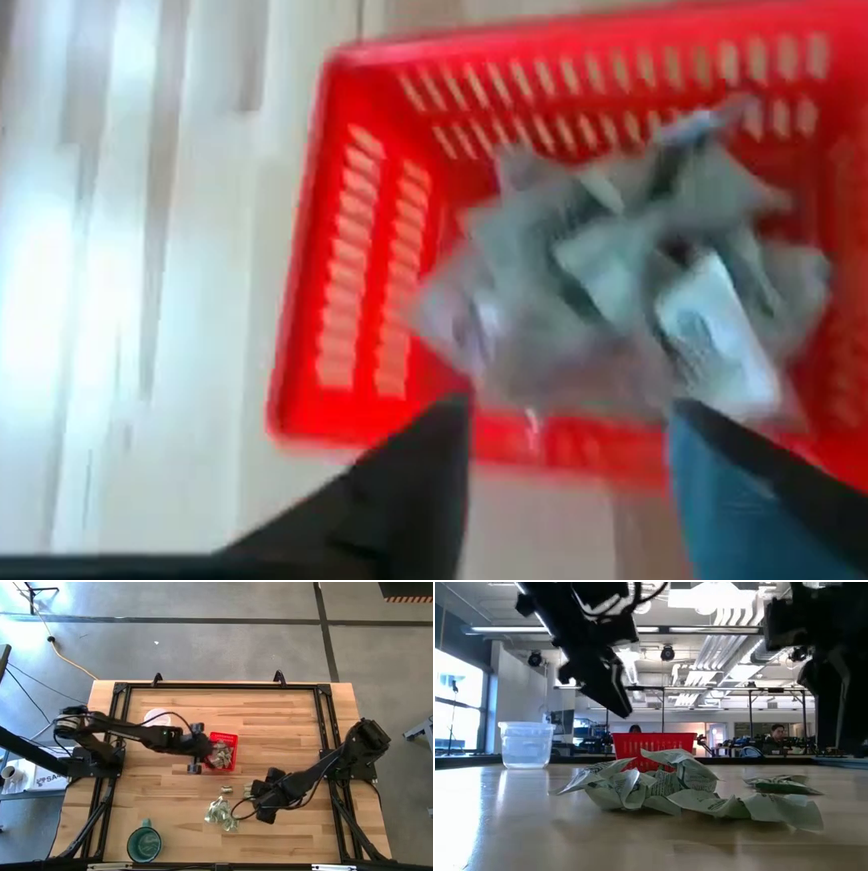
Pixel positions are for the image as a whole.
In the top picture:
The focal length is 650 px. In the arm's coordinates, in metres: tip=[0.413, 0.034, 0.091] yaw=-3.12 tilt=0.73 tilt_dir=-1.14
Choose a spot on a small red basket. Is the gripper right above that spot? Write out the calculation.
Small red basket: pixel (356, 253)
Where the gripper would land: (627, 457)
Gap right in the picture ≈ -0.076 m
Gap up in the picture ≈ 0.061 m
Picture right, in the arm's axes = (cos(yaw), sin(yaw)) = (cos(-3.12), sin(-3.12)) = (-1.000, -0.022)
Picture up, in the arm's axes = (-sin(yaw), cos(yaw)) = (0.022, -1.000)
Move = gap right · picture right + gap up · picture up = -0.076 · (-1.000, -0.022) + 0.061 · (0.022, -1.000) = (0.077, -0.059) m
Target = tip + move = (0.413, 0.034) + (0.077, -0.059) = (0.490, -0.025) m
Distance to move = √(0.077² + (-0.059)²) = 0.097 m
Lined up (within 0.02 m)? 0.097 ≥ 0.02, so no
